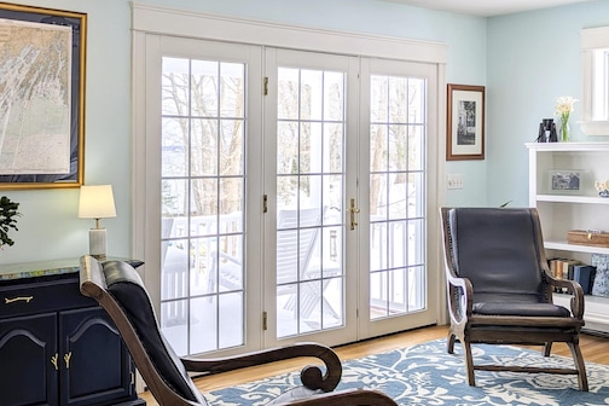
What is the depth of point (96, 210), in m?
4.168
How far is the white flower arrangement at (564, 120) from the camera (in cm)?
602.3
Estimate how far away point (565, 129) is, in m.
6.039
